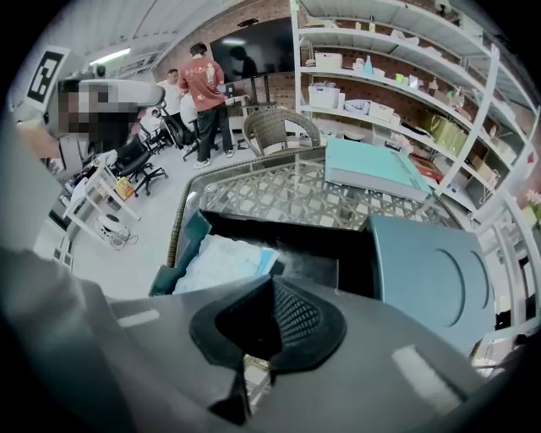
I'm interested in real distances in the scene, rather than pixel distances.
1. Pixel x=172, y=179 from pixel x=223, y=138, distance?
99.6 cm
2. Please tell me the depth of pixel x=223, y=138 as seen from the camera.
156.1 cm
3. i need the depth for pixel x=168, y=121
126.3 cm
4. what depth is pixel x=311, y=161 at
32.2 cm
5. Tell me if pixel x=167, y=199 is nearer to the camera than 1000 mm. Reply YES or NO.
NO
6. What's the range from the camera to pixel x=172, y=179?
159.7 cm
